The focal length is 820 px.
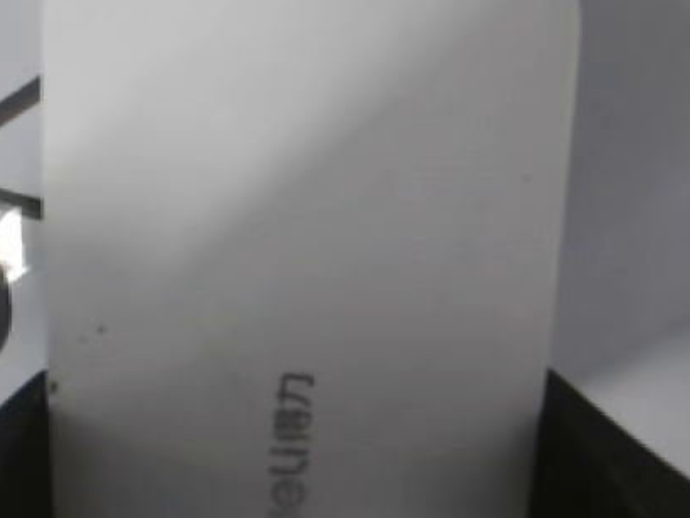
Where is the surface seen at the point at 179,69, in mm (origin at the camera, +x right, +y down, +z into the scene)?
(-19, -21, 92)

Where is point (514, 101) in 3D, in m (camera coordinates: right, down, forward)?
(0.019, -0.018, 0.096)

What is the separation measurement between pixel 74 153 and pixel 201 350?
0.028m

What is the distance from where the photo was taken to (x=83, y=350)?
0.099 m

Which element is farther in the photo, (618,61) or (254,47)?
(618,61)

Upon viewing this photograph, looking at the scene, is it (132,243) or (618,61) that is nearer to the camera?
(132,243)

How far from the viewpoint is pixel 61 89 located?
0.302 feet

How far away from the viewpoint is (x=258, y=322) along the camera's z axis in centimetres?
10.0

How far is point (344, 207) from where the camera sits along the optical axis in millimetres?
97

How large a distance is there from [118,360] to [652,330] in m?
0.101

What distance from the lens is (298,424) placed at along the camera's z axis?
103mm

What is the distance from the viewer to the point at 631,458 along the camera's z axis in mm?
92

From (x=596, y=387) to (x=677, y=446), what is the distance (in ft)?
0.067

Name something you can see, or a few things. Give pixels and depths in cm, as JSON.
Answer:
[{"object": "eraser", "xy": [308, 243], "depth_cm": 9.8}]

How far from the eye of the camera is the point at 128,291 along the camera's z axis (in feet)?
0.321

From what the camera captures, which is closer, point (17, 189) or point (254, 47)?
point (254, 47)

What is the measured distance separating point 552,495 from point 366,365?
2.6cm

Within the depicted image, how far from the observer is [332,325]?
100 millimetres
